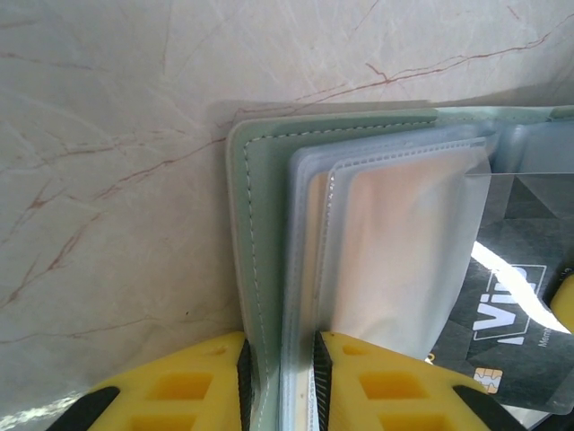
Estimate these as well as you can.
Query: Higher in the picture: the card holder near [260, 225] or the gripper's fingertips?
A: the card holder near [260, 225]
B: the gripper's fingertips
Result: A
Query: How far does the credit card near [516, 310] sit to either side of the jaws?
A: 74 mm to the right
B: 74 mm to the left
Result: A
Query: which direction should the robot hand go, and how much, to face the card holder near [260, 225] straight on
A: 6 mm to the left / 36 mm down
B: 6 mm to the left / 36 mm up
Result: B
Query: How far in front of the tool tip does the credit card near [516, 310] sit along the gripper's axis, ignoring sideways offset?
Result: 18 mm
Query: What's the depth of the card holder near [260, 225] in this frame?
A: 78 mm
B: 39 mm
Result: A
